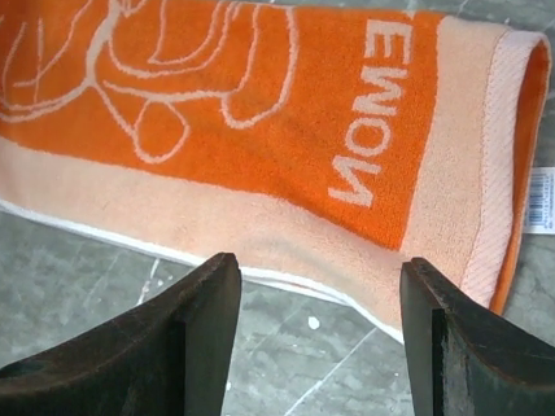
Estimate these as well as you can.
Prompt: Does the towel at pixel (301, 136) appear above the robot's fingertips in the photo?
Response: Yes

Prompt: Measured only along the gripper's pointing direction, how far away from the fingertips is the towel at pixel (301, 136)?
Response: 0.156 m

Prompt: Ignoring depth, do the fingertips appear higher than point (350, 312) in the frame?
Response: Yes

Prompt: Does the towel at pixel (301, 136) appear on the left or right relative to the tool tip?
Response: Left

